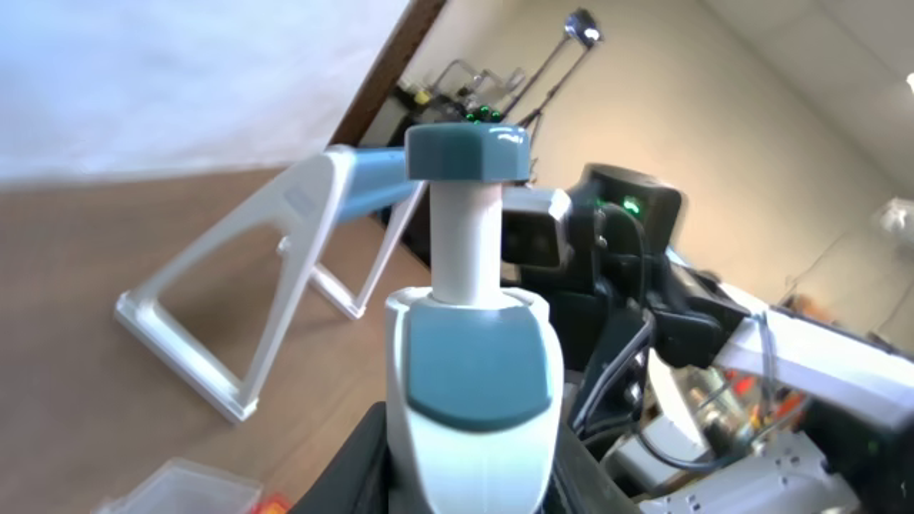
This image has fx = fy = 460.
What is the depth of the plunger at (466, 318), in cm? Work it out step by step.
Actual span ≈ 2.5 cm
Edges: (387, 318), (547, 318)
Span in pixels = 547 - 387 = 160 px
Depth = focal length × actual span / span in pixels = 460 × 2.5 / 160 = 7.2 cm
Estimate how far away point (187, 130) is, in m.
0.66
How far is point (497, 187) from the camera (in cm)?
7.3
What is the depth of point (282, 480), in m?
0.45
